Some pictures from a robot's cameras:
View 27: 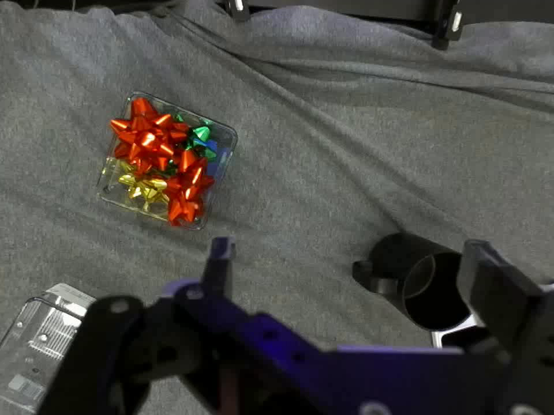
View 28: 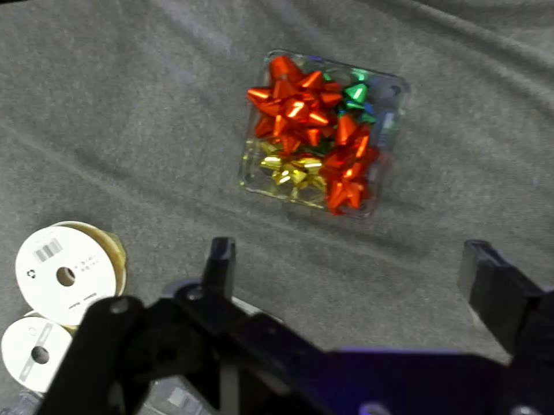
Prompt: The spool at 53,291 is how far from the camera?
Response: 40.2 centimetres.

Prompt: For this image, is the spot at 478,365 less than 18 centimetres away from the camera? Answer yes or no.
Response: Yes.

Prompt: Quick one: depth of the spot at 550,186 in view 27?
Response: 49.1 centimetres.

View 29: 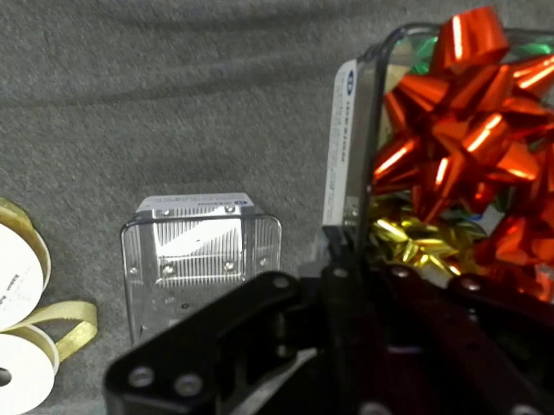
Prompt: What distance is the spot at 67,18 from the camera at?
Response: 27.1 centimetres.

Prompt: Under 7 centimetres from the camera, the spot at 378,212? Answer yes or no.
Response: No.

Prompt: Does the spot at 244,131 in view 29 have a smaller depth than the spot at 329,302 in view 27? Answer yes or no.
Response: Yes.

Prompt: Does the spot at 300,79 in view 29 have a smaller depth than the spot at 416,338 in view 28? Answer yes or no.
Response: Yes.

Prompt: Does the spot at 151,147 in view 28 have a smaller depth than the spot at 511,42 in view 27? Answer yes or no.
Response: Yes.

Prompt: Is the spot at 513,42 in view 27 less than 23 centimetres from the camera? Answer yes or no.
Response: No.

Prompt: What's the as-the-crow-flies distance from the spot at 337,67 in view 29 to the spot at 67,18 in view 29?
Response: 18.5 centimetres.

